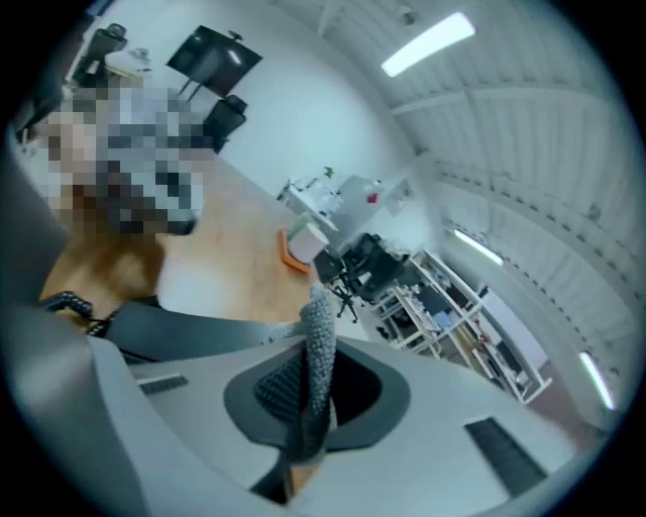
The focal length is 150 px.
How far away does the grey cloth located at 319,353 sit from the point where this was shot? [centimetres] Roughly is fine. Depth: 9 cm.
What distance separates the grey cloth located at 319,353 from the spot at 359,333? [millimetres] Estimated: 2410 mm.
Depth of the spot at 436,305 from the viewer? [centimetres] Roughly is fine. I'd say 226 cm.
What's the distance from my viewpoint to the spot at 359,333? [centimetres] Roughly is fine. Around 215 cm.
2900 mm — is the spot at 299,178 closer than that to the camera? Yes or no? yes
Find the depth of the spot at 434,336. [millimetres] The depth is 2231 mm.
